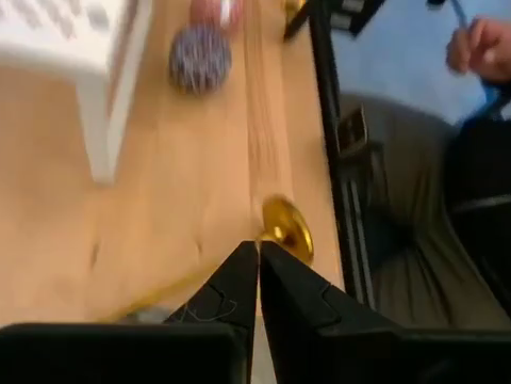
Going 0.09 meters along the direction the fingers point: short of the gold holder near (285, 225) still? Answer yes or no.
yes
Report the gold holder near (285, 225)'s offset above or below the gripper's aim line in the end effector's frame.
down: 0.064 meters
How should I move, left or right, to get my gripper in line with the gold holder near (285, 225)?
right
